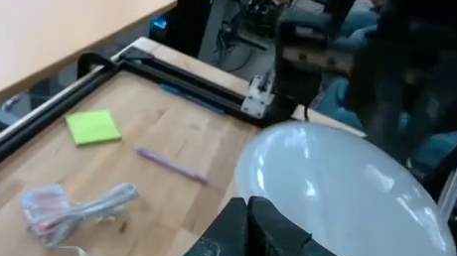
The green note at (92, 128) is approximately 7 cm in width.
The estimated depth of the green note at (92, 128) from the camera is 55 cm.
